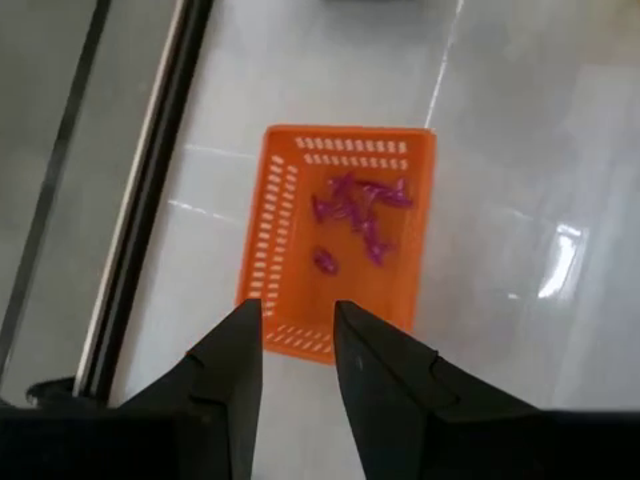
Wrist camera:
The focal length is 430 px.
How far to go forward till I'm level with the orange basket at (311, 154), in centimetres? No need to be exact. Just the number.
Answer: 23
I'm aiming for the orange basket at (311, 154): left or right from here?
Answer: right
